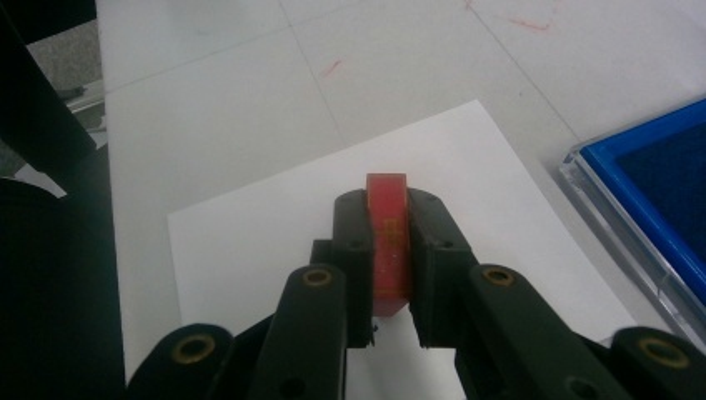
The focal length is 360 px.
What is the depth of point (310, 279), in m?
0.073
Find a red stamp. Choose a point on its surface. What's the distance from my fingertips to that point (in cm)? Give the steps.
Where the fingertips would meet: at (380, 220), depth ≈ 11.2 cm
Red stamp: at (387, 242), depth ≈ 9.2 cm
Forward = object depth − fingertip depth = 9.2 − 11.2 = -2.0 cm
Right of the fingertips ≈ 0.0 cm
Down from the fingertips ≈ 0.4 cm
Total distance = √(forward² + right² + down²) = √((-2.0)² + 0.0² + 0.4²) = 2.0 cm
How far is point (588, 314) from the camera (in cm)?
12.2
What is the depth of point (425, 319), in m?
0.078
